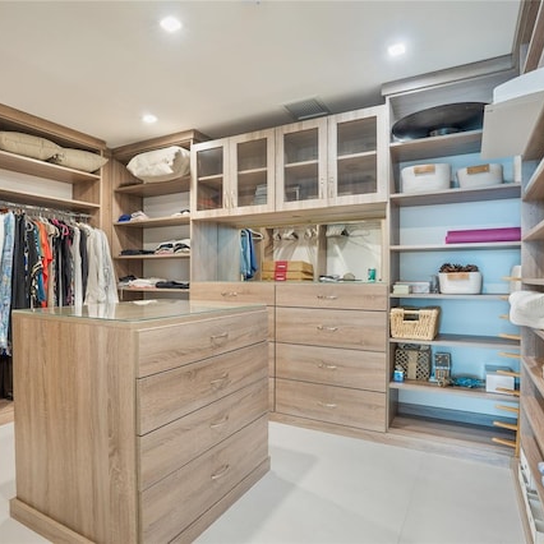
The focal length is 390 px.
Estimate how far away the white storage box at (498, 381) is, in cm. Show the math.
Edge pixels: (484, 379), (515, 379)
Physical span ≈ 19.5 cm
Span in the image = 515 − 484 = 31 px
Distance = focal length × physical span / span in the image = 390 × 19.5 / 31 = 245.3 cm
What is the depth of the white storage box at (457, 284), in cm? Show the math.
Edge pixels: (438, 283), (482, 283)
Physical span ≈ 28.3 cm
Span in the image = 482 − 438 = 44 px
Distance = focal length × physical span / span in the image = 390 × 28.3 / 44 = 250.8 cm
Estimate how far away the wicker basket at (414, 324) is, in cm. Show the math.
Edge pixels: (389, 324), (438, 324)
Physical span ≈ 32.9 cm
Span in the image = 438 − 389 = 49 px
Distance = focal length × physical span / span in the image = 390 × 32.9 / 49 = 261.9 cm
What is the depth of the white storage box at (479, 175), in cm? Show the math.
Edge pixels: (456, 178), (502, 173)
Physical span ≈ 29.0 cm
Span in the image = √((502 − 456)² + (178 − 173)²) = 46 px
Distance = focal length × physical span / span in the image = 390 × 29.0 / 46 = 245.9 cm
